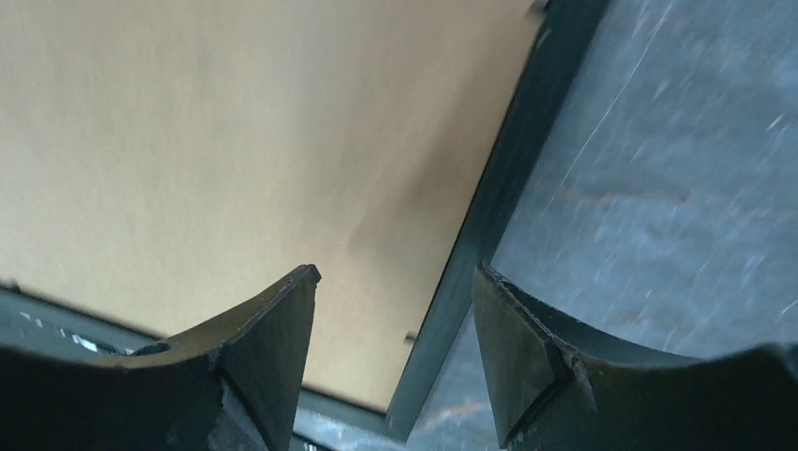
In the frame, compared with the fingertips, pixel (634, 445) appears lower.
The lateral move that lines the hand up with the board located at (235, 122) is 6.2 centimeters to the left.
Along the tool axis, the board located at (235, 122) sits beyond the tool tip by 5.2 centimeters.
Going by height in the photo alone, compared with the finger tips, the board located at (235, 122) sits higher.
